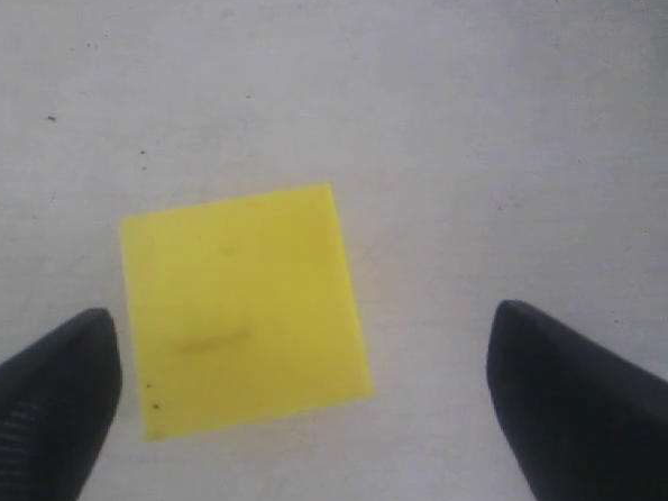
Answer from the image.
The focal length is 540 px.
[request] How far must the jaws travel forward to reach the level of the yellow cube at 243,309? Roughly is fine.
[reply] 3 cm
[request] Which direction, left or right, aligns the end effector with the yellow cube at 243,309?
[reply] left
